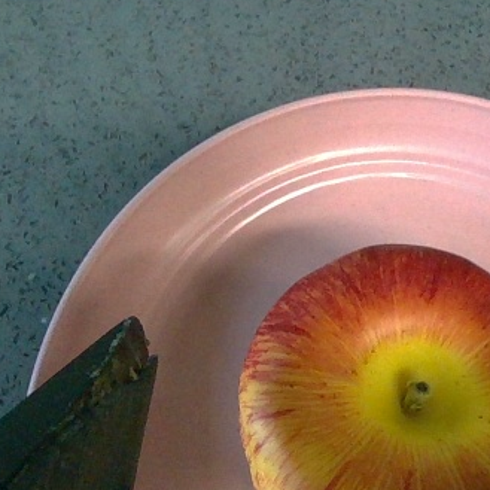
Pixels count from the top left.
| jaw alignment to the round red-and-yellow streaked apple | right 0.004 m, then down 0.018 m |
| the plate @ (319, 177) horizontal side vs hand | left |
| jaw tips to the plate @ (319, 177) forward along the tool axis | 0.097 m |
